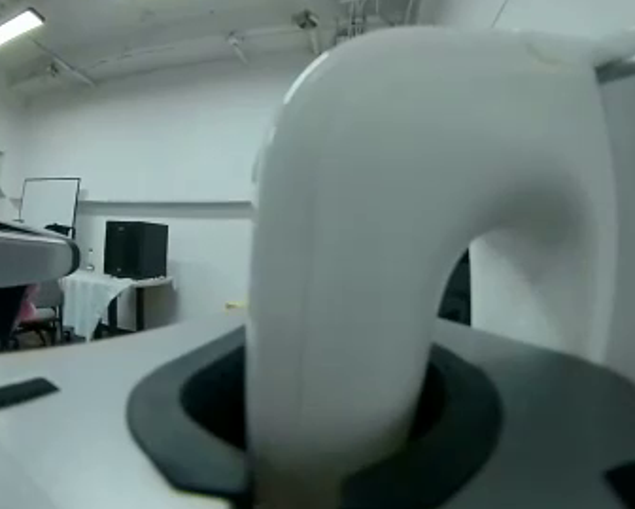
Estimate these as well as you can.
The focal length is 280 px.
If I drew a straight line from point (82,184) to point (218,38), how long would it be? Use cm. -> 227.1 centimetres
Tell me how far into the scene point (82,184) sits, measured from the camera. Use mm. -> 2678 millimetres
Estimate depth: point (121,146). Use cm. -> 259.2 centimetres
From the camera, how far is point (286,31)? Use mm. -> 2016 millimetres
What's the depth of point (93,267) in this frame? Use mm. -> 2678 millimetres
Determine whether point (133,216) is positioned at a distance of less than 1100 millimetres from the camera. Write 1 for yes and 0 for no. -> 0
